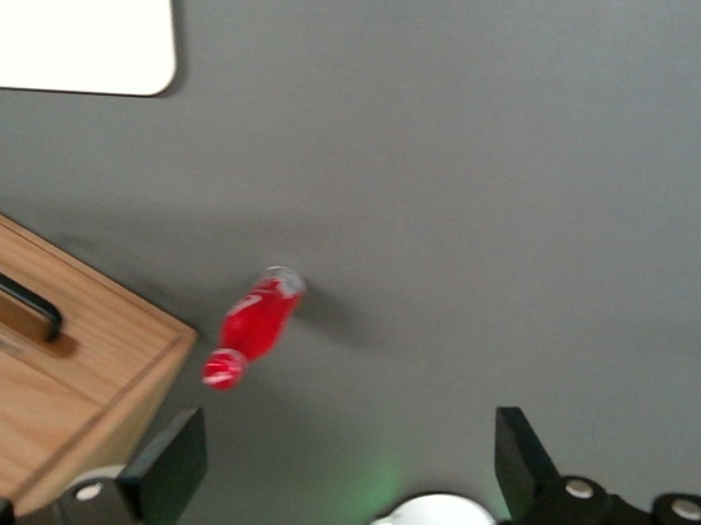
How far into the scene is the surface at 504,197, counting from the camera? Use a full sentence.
As far as I can tell, the surface at 504,197 is 508 mm from the camera.
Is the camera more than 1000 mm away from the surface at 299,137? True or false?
false
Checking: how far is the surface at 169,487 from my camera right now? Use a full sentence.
The surface at 169,487 has a depth from the camera of 121 mm.
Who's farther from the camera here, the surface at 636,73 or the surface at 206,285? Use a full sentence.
Of the surface at 636,73 and the surface at 206,285, the more remote from the camera is the surface at 206,285.
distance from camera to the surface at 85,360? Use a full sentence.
Along the camera's viewing axis, the surface at 85,360 is 485 mm out.
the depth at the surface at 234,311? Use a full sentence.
Looking through the camera, the surface at 234,311 is about 475 mm away.
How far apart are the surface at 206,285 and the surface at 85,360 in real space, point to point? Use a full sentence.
The distance separating the surface at 206,285 and the surface at 85,360 is roughly 152 mm.
